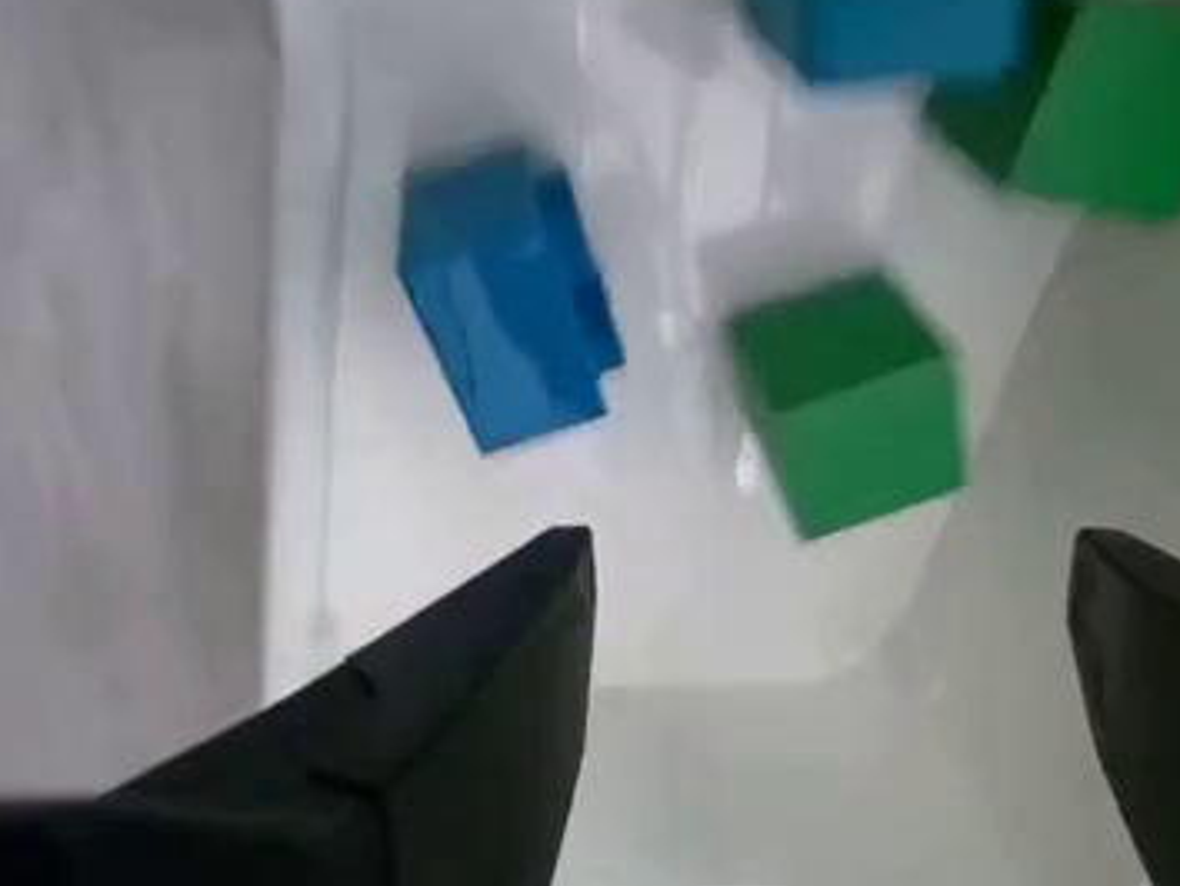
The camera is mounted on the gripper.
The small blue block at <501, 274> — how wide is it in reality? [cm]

2.5cm

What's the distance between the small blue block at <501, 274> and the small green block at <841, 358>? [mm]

61mm

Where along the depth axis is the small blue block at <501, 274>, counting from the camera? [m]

0.141m

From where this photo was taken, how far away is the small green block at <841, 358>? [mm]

178mm

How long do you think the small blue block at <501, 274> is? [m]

0.041m

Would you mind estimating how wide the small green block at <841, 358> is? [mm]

33mm

